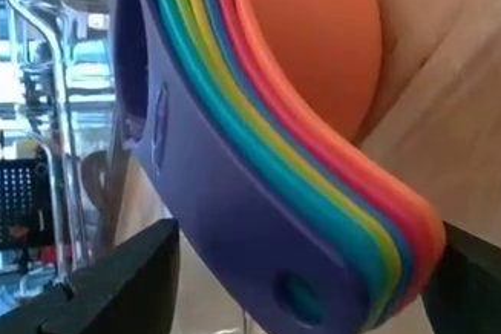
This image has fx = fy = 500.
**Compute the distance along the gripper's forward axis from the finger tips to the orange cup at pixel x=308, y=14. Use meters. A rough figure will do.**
0.03 m

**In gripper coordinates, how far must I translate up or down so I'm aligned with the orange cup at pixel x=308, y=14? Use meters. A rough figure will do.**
0.04 m up

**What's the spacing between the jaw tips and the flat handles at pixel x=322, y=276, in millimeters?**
29 mm

